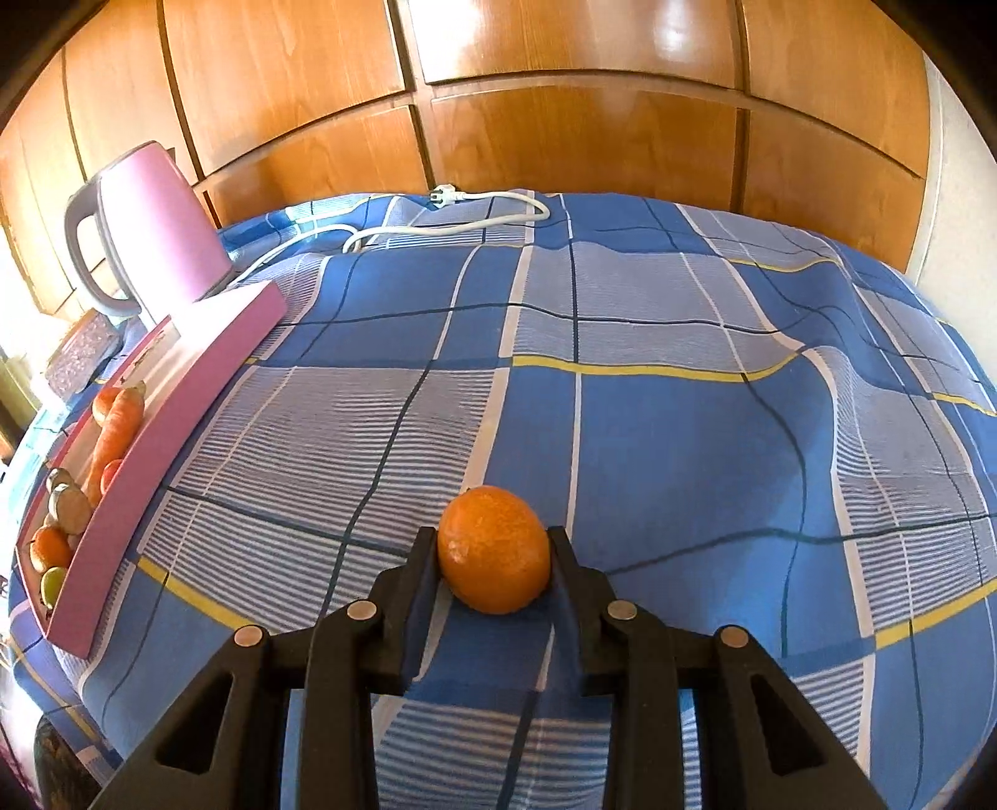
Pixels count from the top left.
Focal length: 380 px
What's the minimum gripper opening that fits around the small orange at x=493, y=546 in centimeters?

3 cm

Give me the direct distance from the blue checked cloth at x=749, y=425 to the pink-rimmed tray at x=167, y=356. Use centimeters.

46 cm

Which one's further back, the blue checked cloth or the pink-rimmed tray?

The pink-rimmed tray

